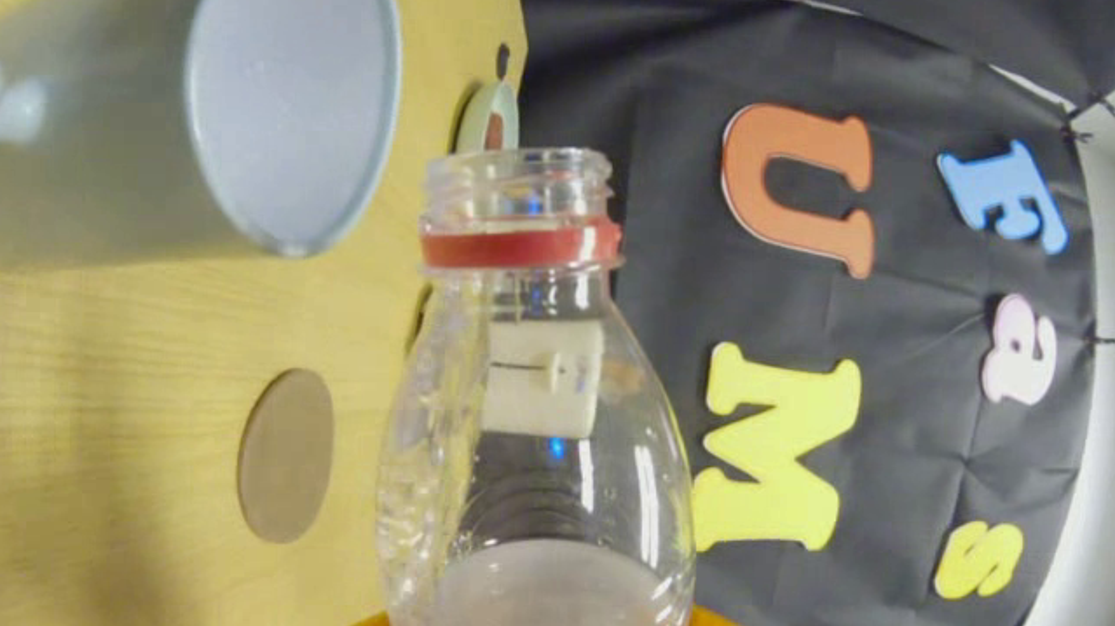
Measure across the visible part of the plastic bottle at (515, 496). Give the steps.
Actual span ≈ 5.6 cm
Edge pixels: (376, 506), (688, 485)
Apparent span = √((688 − 376)² + (506 − 485)²) = 313 px
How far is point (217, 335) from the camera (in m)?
0.252
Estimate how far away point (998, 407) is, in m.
0.892
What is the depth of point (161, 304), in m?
0.209
